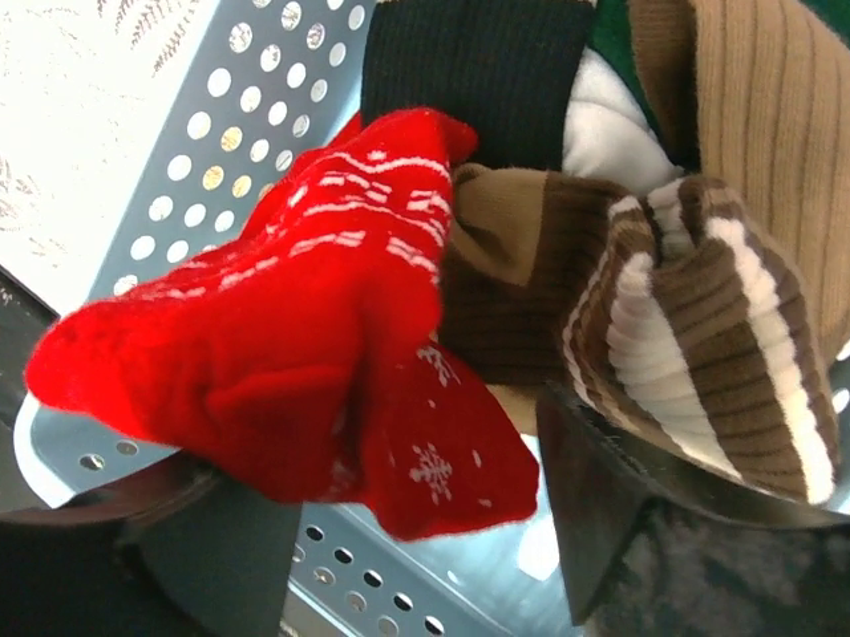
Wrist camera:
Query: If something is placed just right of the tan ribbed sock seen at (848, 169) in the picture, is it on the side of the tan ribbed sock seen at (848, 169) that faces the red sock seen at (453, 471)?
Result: No
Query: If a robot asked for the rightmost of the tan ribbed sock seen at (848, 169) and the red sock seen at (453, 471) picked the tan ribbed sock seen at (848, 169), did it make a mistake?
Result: No
